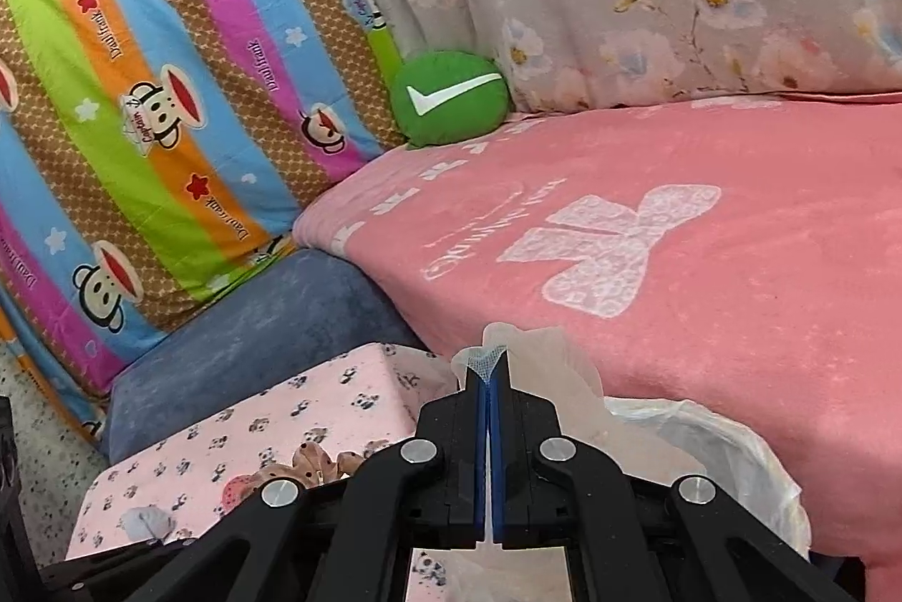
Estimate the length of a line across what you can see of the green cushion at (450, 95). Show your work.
True size: about 35.5 cm
Opposite edges: (392, 110), (505, 82)
Size in pixels = sqrt((505 - 392)^2 + (110 - 82)^2) = 116 px
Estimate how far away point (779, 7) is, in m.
0.58
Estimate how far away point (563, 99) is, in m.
1.16
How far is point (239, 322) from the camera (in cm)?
88.8
